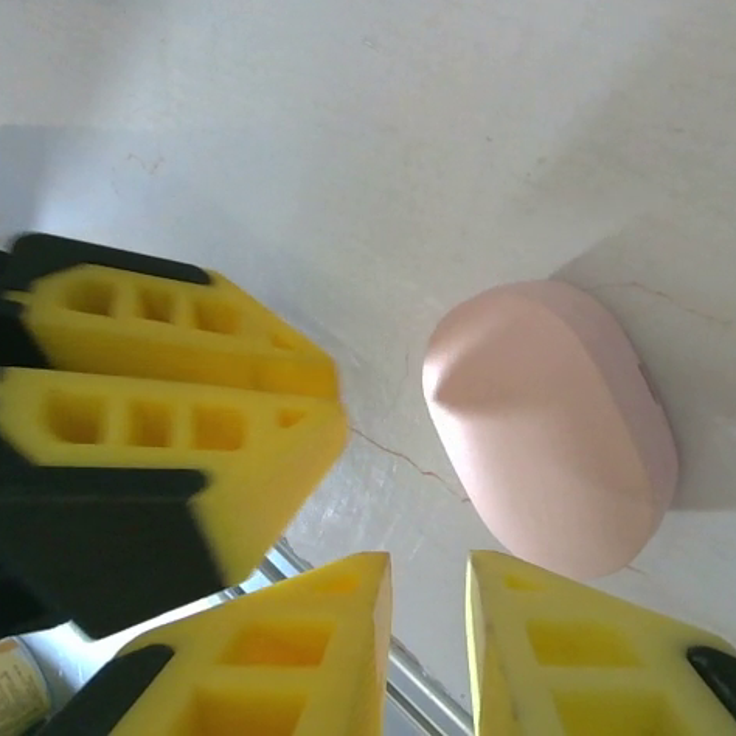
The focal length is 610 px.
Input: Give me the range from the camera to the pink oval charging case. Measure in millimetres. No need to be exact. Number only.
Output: 110
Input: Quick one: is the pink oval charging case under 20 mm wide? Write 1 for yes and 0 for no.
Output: 0
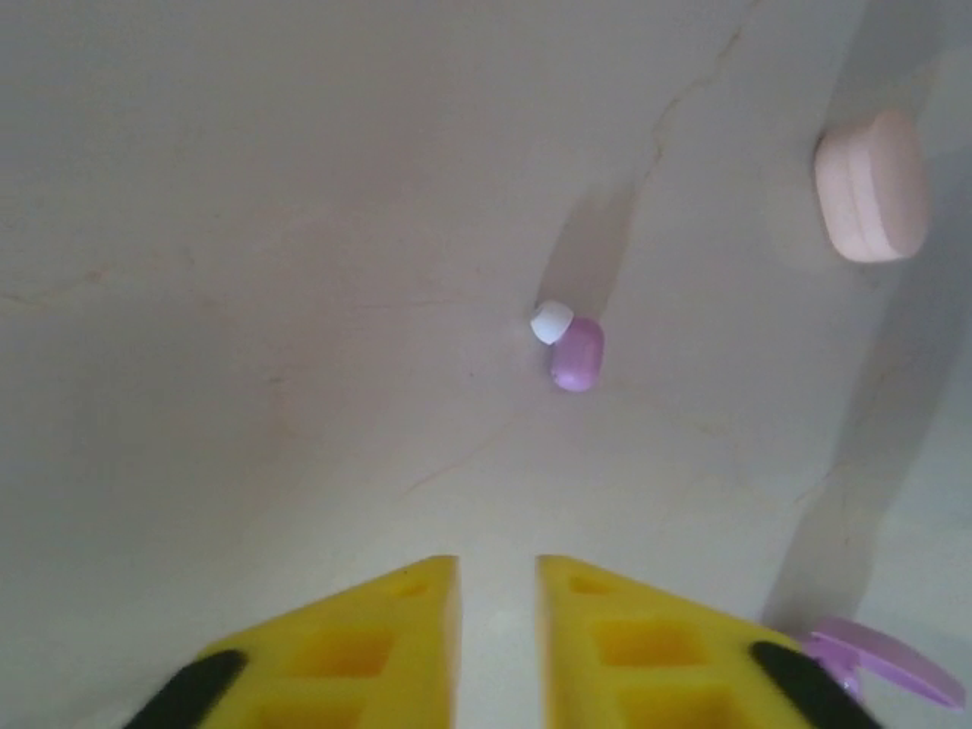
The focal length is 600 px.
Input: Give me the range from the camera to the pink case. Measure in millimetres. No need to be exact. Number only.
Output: 225
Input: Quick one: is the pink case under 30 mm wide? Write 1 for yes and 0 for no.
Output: 0
